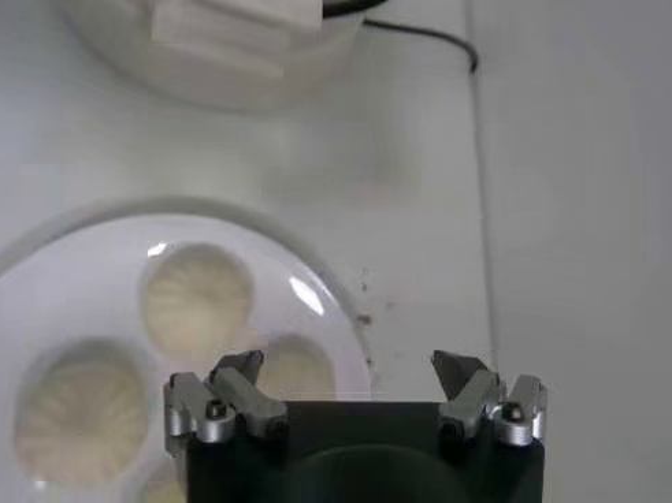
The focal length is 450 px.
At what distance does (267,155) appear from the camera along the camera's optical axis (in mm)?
383

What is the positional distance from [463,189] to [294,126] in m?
0.178

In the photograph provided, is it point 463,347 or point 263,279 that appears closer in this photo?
point 263,279

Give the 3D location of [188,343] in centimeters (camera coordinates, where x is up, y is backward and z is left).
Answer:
(-7.1, -34.1, 11.4)

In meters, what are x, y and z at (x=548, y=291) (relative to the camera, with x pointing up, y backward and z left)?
(-0.038, -0.420, -0.198)

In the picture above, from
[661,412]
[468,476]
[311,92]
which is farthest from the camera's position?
[311,92]

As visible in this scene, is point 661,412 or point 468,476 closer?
point 468,476

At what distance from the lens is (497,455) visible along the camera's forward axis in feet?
0.459

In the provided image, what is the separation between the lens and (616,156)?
1.195ft

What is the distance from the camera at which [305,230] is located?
387 millimetres

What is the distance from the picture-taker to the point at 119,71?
0.351 m

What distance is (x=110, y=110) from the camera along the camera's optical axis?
0.345 meters

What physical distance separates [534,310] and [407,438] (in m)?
0.336

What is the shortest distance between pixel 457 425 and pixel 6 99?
374mm

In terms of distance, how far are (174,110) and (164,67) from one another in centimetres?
3.5

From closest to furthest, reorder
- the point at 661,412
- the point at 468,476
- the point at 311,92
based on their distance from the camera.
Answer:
the point at 468,476
the point at 661,412
the point at 311,92

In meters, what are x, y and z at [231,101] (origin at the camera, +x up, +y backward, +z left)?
(0.127, -0.378, 0.088)

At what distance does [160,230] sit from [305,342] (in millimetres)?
146

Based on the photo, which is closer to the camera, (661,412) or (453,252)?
(661,412)

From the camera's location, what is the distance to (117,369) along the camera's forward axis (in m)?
0.322

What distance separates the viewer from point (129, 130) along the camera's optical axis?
1.142 ft

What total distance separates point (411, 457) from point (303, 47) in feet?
1.049

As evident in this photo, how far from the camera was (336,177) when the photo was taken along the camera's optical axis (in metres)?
0.402
